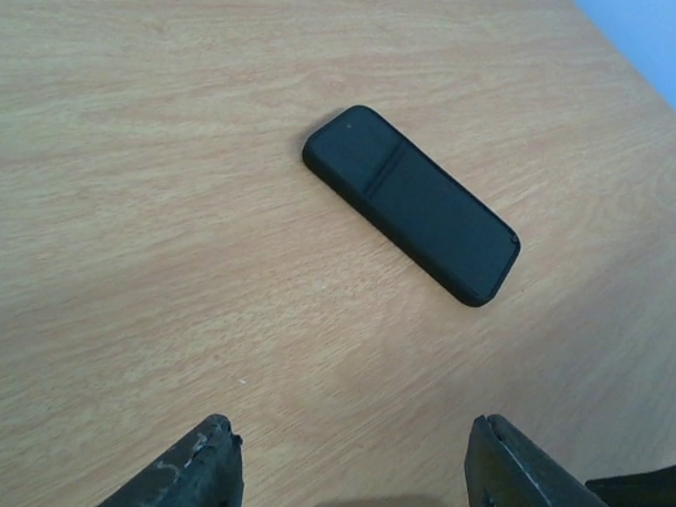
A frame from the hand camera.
Question: Compute the depth of pixel (672, 228) in camera coordinates. In inches, please. Return JSON.
Answer: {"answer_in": 18.9}

Question: Work out how far pixel (126, 384) is from the camera's viewpoint. In inches, please. Return JSON.
Answer: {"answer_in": 8.3}

Question: depth of pixel (234, 90)
In inches, please. Return JSON.
Answer: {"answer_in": 13.0}

